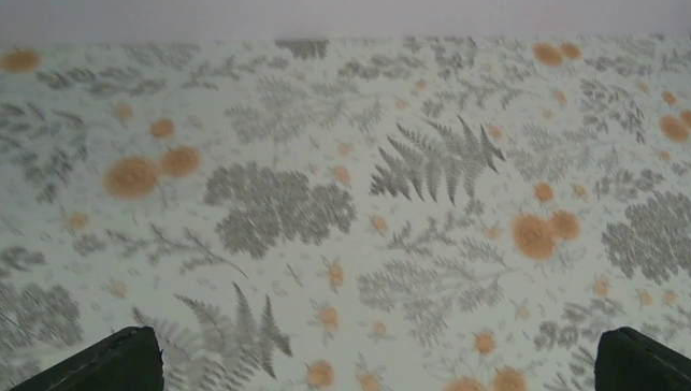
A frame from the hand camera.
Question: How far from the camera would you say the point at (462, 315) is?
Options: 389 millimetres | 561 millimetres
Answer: 389 millimetres

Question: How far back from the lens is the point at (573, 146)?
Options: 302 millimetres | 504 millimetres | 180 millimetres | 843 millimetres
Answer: 504 millimetres

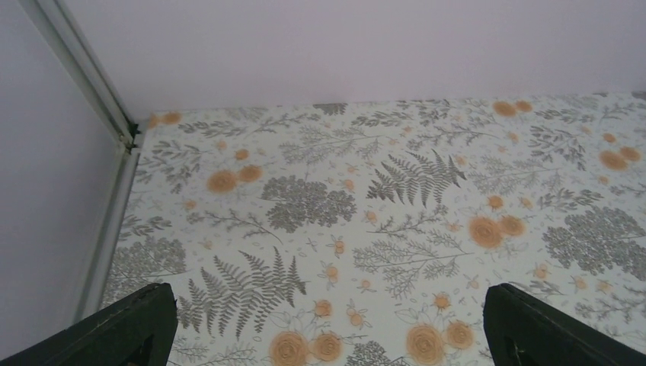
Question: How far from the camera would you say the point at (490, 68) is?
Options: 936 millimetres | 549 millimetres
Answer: 549 millimetres

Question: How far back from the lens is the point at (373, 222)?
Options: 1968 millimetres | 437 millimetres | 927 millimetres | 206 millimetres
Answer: 437 millimetres

